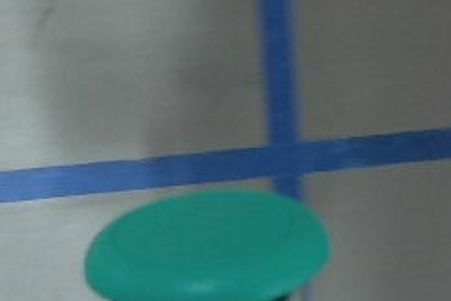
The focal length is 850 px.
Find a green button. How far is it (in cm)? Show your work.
Pixel: (209, 254)
Edge pixels: (88, 253), (327, 253)
Size in pixels = 327 − 88 = 239 px
True size ≈ 3.9 cm
Depth = focal length × true size / size in pixels = 850 × 3.9 / 239 = 13.9 cm
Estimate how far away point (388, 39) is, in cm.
27.8
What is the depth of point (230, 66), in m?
0.28
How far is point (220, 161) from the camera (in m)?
0.28
